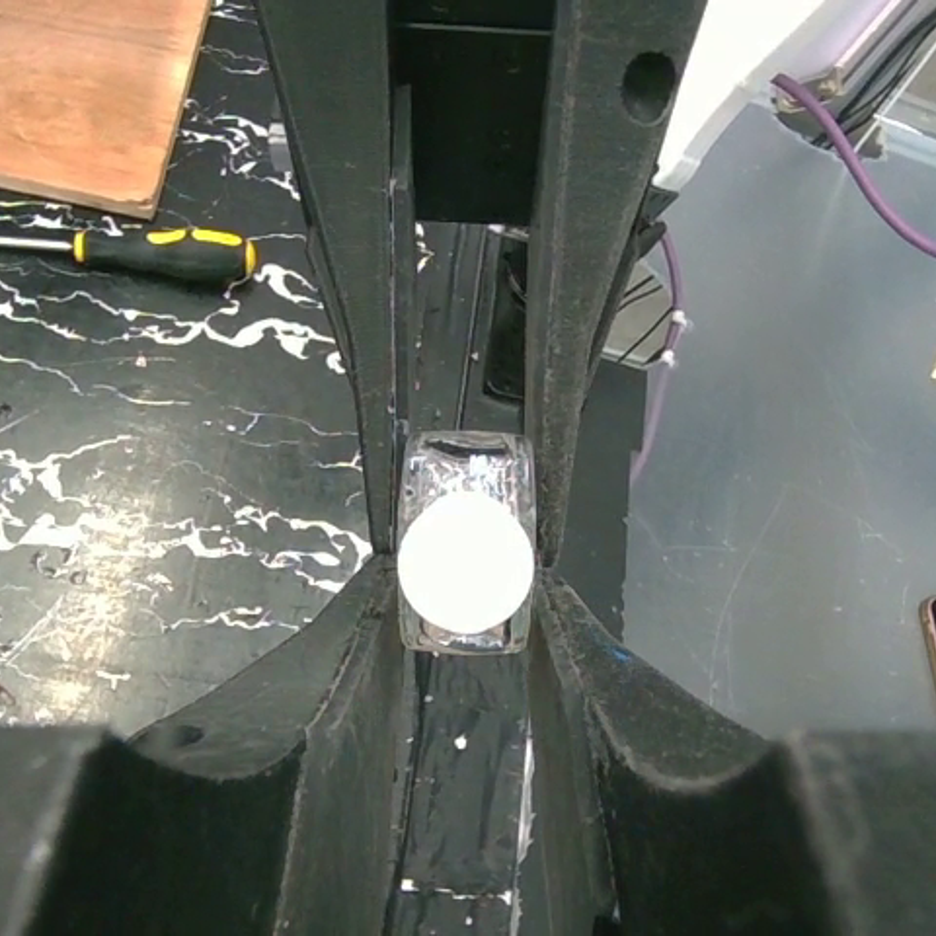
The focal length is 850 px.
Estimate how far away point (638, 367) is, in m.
0.606
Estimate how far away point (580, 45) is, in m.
0.120
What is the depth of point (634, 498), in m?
0.565
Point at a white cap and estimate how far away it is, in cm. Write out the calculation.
Pixel: (465, 546)
Opposite edges: (418, 613), (514, 516)
Apparent size = √((514 - 418)² + (613 - 516)²) = 136 px
Real size ≈ 1.6 cm
Distance = focal length × real size / apparent size = 850 × 1.6 / 136 = 10.0 cm
